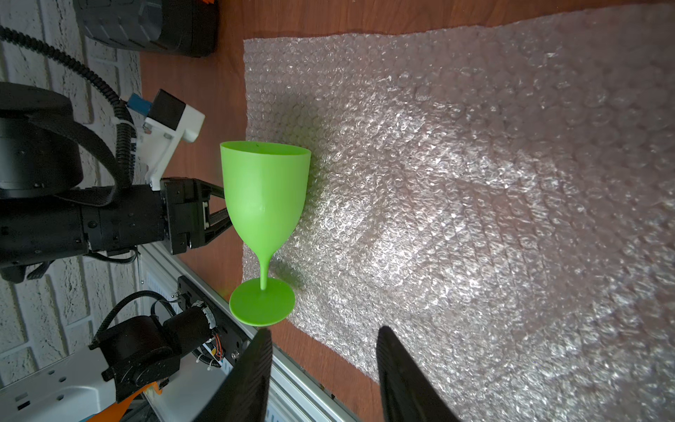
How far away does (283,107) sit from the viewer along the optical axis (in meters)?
0.251

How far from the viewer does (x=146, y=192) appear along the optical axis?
23.1cm

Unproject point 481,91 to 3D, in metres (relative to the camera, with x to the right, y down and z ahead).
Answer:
(0.104, -0.074, 0.160)

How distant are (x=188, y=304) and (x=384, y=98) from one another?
486mm

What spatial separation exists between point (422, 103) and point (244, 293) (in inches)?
9.47

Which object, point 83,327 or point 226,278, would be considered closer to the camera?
point 226,278

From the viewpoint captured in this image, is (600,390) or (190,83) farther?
(190,83)

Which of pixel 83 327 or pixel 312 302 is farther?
pixel 83 327

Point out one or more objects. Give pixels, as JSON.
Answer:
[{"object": "green glass", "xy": [264, 197]}]

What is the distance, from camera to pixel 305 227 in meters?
0.263

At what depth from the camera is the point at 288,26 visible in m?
0.232

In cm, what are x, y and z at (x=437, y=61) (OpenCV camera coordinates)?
(7.9, -9.9, 17.0)

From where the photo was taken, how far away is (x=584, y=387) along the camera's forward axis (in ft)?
0.520

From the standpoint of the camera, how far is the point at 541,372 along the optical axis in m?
0.170

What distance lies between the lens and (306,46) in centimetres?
22.4

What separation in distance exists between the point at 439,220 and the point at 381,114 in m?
0.094

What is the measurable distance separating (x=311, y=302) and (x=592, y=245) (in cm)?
24.2

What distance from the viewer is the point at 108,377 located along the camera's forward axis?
0.299 metres
